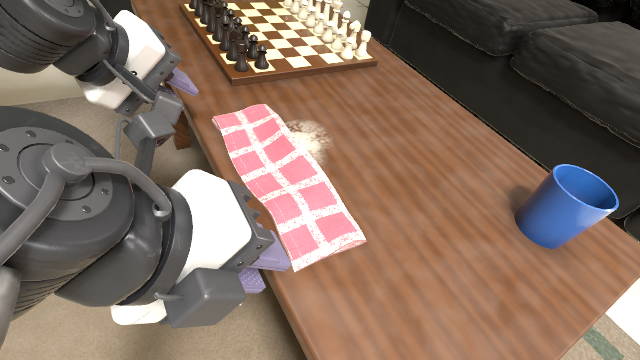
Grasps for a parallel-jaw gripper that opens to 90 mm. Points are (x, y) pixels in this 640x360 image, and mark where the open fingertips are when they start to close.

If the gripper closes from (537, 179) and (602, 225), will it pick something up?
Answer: Yes

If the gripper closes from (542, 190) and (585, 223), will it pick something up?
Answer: No

